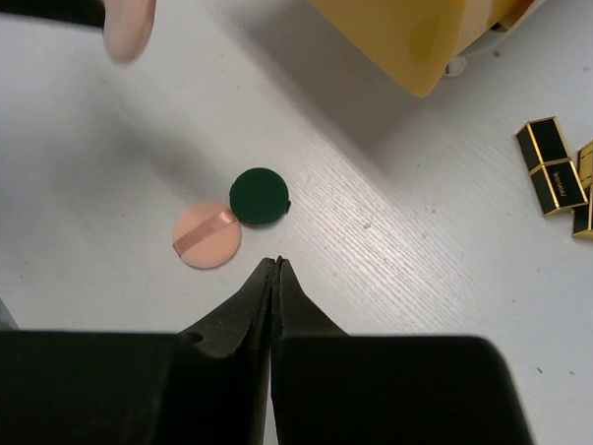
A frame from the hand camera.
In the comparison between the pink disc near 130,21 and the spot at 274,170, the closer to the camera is the pink disc near 130,21.
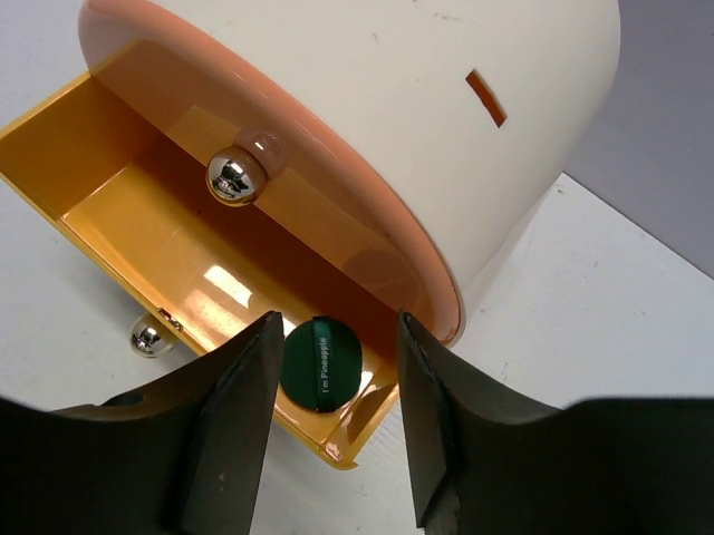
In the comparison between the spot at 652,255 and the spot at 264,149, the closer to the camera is the spot at 264,149.
